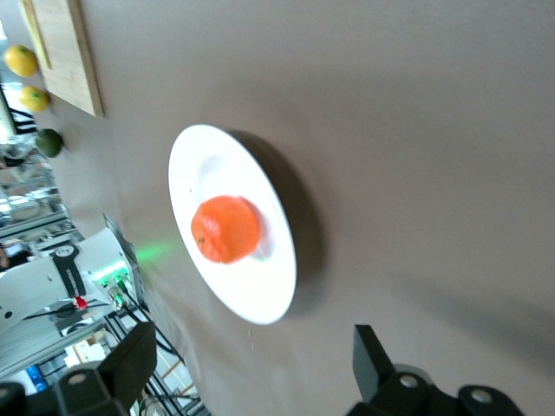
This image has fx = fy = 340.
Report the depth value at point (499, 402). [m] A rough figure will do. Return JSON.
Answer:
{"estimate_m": 0.09}
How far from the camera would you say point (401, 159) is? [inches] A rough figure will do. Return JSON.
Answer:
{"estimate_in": 9}
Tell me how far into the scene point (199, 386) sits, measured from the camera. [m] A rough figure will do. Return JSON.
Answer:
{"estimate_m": 0.75}
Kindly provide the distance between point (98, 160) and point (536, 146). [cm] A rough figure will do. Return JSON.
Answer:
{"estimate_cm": 79}
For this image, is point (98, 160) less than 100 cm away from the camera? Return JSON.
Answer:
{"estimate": true}
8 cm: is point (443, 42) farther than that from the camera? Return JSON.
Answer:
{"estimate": true}
